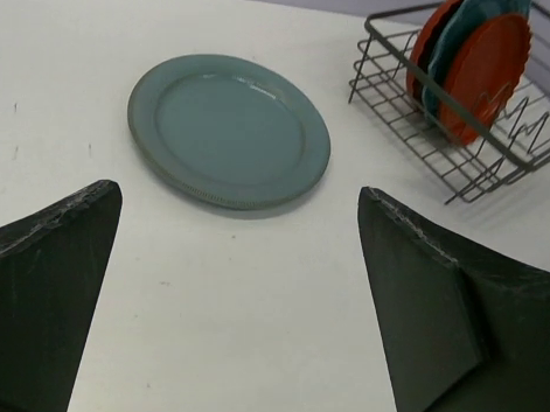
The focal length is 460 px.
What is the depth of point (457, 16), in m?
0.498
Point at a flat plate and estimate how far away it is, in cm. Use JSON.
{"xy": [237, 198], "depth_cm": 42.9}
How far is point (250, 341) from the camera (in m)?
0.358
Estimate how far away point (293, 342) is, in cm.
36.7
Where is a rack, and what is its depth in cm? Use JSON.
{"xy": [487, 133], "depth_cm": 44.8}
